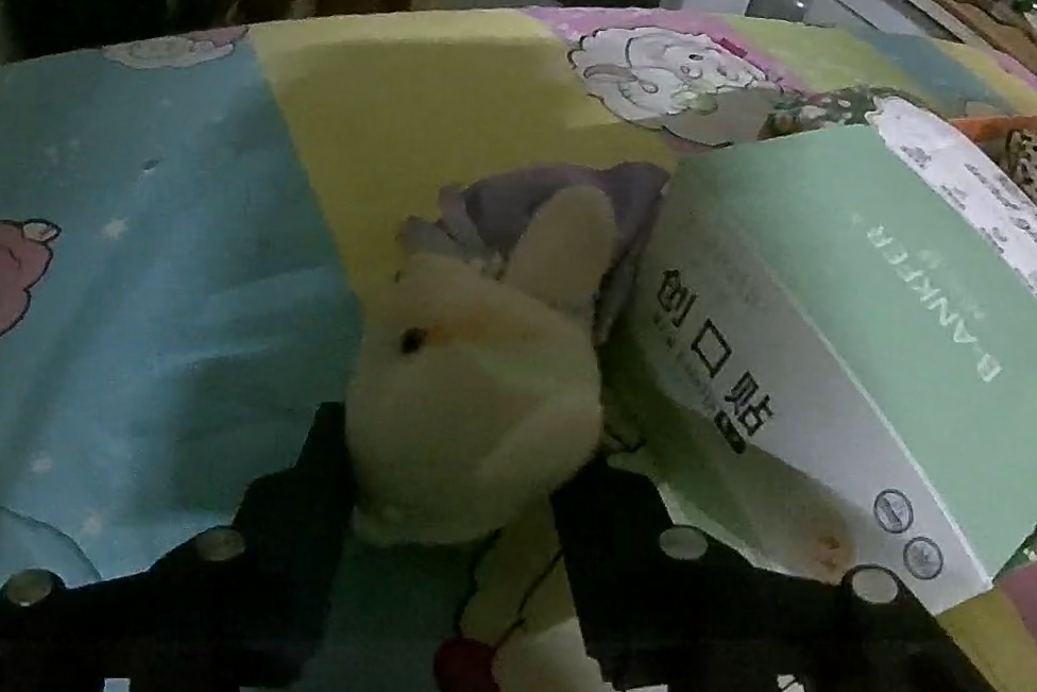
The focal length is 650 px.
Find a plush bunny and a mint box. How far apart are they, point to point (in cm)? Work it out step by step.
Plush bunny: pixel (475, 389), depth: about 9.2 cm
Mint box: pixel (860, 355), depth: about 8.4 cm
Offset in the image plane: about 5.8 cm
Depth offset = 9.2 - 8.4 = 0.8 cm
Distance = sqrt(offset in the image plane^2 + depth offset^2) = sqrt(5.8^2 + 0.8^2) = 5.9 cm
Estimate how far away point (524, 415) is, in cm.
9.0
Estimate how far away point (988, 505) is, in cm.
6.7
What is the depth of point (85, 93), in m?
0.214
